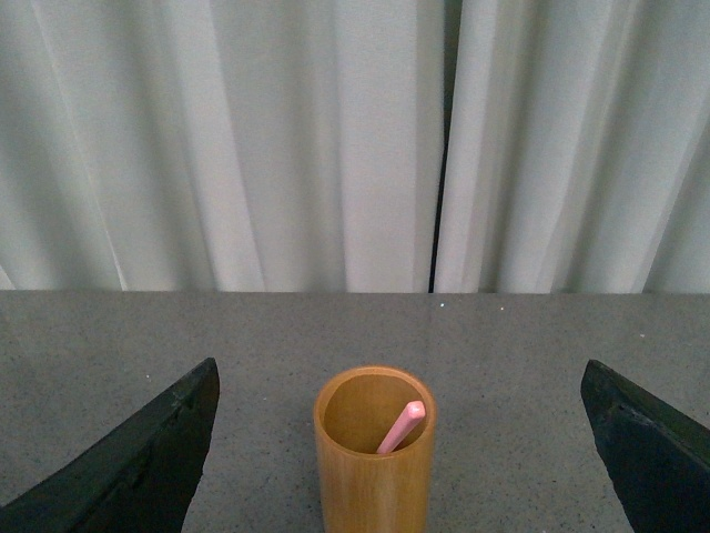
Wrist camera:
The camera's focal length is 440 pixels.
**In the end effector's frame, what displacement reaches the pink chopstick at (402, 426)?
[1] right: 0.014 m, up: 0.097 m, forward: 0.068 m
[2] right: 0.014 m, down: 0.097 m, forward: 0.068 m**
2

**Teleop check — nudging the hand 0.04 m forward, would it still be short of the bamboo holder at (372, 483)?
[1] Yes
[2] No**
1

**wrist cam says up or down from the tool axis for the bamboo holder at (372, 483)?
[1] up
[2] down**
2

